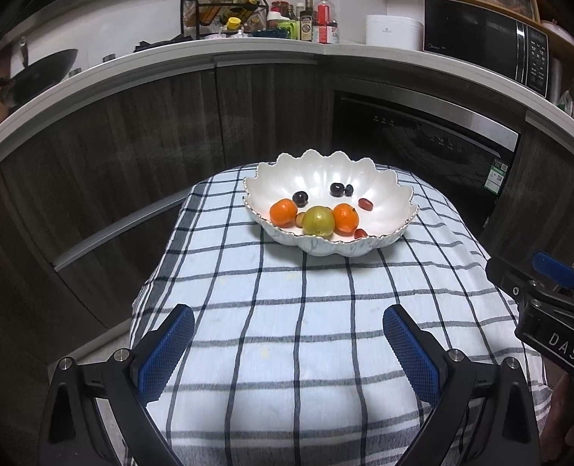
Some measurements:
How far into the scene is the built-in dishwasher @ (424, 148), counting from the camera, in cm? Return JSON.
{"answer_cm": 54.5}
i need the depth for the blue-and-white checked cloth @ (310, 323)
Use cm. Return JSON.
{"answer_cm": 25.3}
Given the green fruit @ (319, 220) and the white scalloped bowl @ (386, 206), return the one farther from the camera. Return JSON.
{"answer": "white scalloped bowl"}
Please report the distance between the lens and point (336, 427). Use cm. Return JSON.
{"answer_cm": 15.6}
